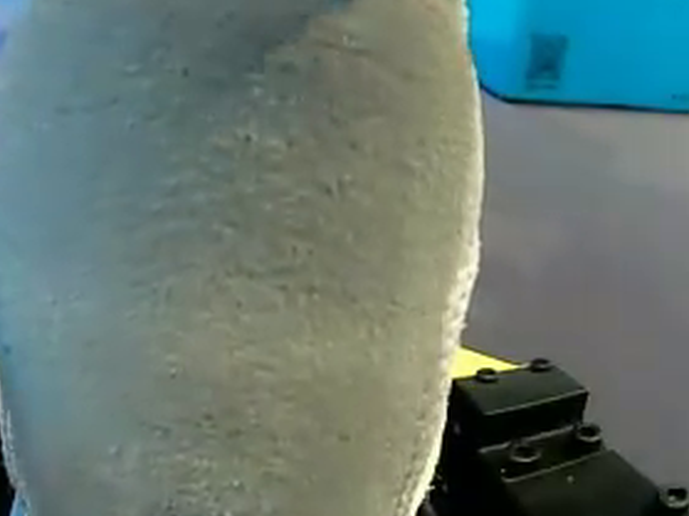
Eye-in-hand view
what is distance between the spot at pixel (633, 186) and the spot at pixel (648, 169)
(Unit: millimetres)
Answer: approximately 47 millimetres
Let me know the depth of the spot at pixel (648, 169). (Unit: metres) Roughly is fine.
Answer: approximately 0.33 metres
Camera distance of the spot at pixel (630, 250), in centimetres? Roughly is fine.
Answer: approximately 24 centimetres
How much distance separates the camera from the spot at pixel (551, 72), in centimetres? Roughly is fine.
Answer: approximately 41 centimetres
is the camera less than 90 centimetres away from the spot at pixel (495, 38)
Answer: yes
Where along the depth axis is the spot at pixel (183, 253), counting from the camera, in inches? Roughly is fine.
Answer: approximately 2 inches
